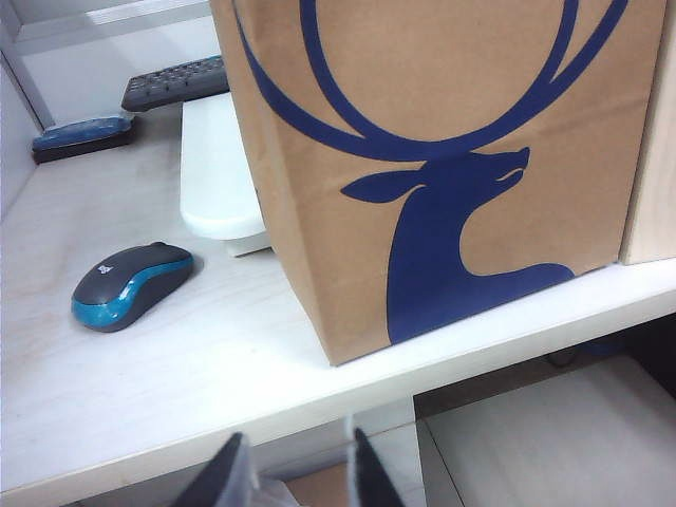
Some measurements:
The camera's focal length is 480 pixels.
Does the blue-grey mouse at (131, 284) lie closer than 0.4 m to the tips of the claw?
Yes.
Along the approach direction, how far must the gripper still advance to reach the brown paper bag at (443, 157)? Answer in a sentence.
Along where the gripper points, the separation between its tips and the brown paper bag at (443, 157) is 167 mm.
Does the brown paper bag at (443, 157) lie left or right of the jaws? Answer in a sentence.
To grasp the brown paper bag at (443, 157), the jaws have to slide right.
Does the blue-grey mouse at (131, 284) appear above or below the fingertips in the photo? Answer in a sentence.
In the photo, the blue-grey mouse at (131, 284) is above the fingertips.
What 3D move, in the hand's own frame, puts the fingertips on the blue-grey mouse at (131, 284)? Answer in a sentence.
Using the gripper's own axes, the move from the fingertips to the blue-grey mouse at (131, 284) is 148 mm left, 107 mm down and 226 mm forward.
